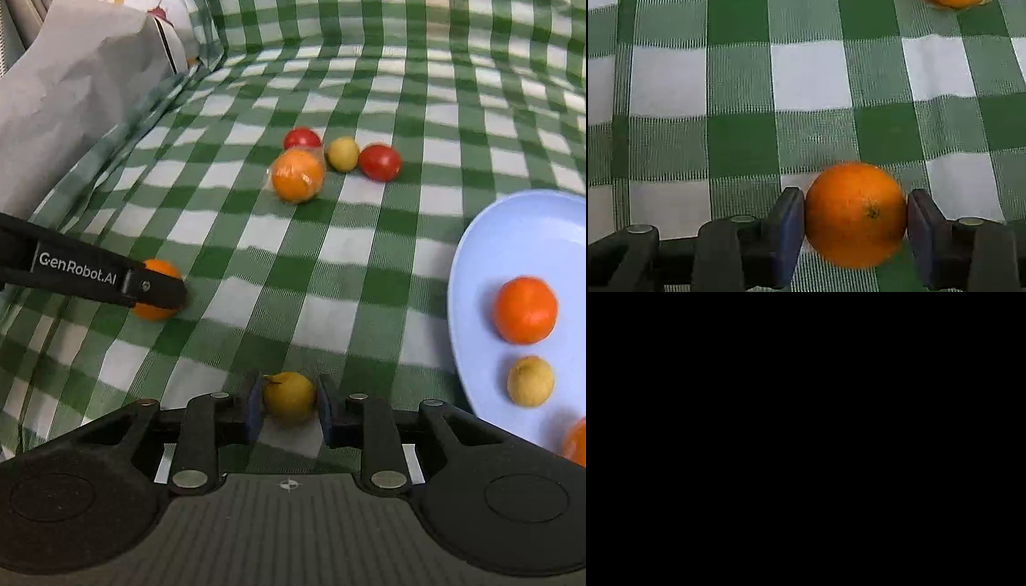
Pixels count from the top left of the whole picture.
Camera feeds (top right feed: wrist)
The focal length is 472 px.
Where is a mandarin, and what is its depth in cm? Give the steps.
Position in the image: (856, 214)
Opposite edges: (855, 161), (855, 268)
Apparent size = 268 - 161 = 107 px
Physical size ≈ 3.4 cm
Depth = focal length × physical size / apparent size = 472 × 3.4 / 107 = 15.0 cm
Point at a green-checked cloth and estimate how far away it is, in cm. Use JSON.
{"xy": [720, 19], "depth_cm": 20.6}
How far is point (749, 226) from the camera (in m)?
0.101
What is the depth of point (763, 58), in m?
0.203
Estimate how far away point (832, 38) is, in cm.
21.3
